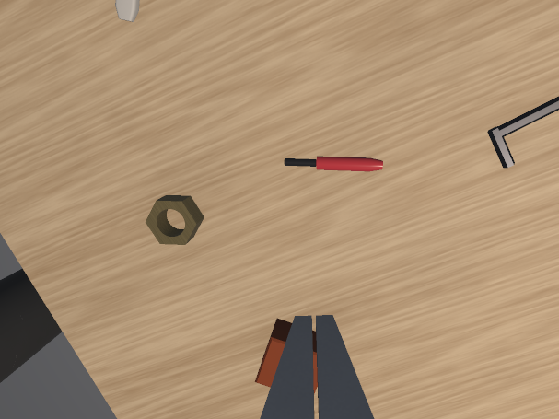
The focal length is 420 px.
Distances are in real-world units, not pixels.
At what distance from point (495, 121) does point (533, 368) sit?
155mm

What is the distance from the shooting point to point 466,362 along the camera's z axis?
0.832 feet

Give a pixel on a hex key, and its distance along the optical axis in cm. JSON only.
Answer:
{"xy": [534, 116], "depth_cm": 20.6}

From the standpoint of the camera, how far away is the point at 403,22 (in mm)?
210

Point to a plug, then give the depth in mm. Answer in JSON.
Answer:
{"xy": [338, 163], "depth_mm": 227}

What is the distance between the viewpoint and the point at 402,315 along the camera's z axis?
9.92 inches

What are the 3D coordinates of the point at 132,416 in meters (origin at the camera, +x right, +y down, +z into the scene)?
(-0.101, 0.143, 0.303)

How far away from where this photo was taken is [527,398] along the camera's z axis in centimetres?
25.3

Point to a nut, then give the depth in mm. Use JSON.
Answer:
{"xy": [166, 227], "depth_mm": 254}

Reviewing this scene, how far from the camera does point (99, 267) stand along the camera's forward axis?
0.904 ft

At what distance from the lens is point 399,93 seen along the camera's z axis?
0.720 ft

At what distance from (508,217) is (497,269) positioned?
3.1 cm

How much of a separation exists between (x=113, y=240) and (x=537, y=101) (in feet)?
0.830

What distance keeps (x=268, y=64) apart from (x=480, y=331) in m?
0.199

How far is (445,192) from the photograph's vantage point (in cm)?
22.9

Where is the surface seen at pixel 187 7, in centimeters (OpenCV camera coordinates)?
(-4.7, -10.5, 22.6)

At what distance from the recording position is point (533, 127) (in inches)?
8.37
